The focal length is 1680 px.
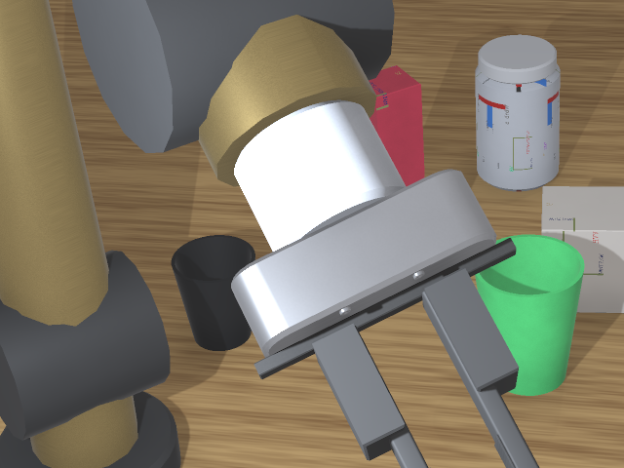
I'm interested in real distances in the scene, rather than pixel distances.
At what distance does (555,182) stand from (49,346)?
1.934 ft

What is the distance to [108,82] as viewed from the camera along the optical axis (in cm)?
76.6

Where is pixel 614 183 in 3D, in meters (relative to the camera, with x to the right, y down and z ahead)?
(0.277, -0.046, 1.537)

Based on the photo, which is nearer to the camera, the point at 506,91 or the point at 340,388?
the point at 340,388

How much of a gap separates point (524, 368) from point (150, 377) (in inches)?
11.44

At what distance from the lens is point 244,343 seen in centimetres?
137.5

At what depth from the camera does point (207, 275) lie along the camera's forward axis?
138.5cm

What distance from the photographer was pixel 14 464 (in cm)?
121.5

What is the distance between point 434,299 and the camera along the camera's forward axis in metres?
0.69

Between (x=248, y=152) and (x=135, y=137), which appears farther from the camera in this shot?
(x=135, y=137)

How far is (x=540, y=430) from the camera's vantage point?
1259 mm

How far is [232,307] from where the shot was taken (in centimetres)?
134.1

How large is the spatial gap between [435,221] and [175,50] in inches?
5.08

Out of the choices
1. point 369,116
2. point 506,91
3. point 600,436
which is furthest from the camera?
point 506,91

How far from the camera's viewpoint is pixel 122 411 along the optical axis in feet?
3.93

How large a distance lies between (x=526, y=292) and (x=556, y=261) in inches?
1.53

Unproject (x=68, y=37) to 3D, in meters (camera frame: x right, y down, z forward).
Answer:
(-0.271, -0.219, 1.868)

